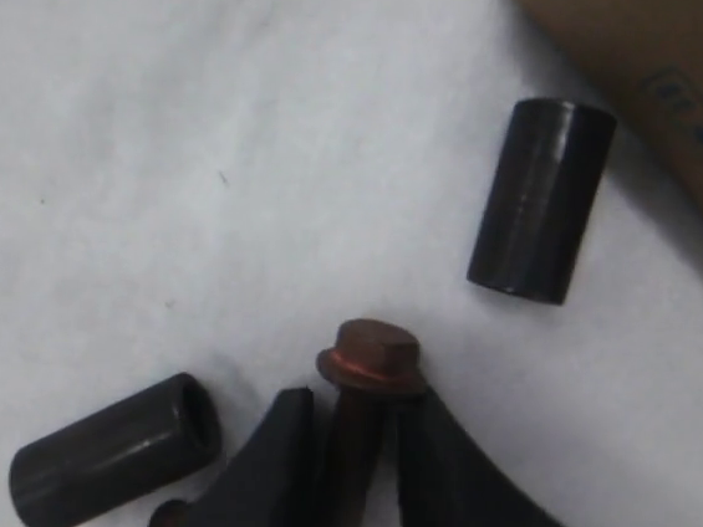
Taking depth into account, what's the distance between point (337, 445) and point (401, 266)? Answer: Approx. 3.6 cm
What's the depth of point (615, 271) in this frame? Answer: Approx. 12.2 cm
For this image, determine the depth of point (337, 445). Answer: Approx. 10.8 cm
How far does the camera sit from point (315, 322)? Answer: Approx. 12.2 cm
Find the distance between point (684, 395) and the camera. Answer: Approx. 12.4 cm
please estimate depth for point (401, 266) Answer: Approx. 12.1 cm
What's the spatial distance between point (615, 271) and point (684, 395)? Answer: Approx. 2.9 cm
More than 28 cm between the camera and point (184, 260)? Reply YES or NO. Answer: NO
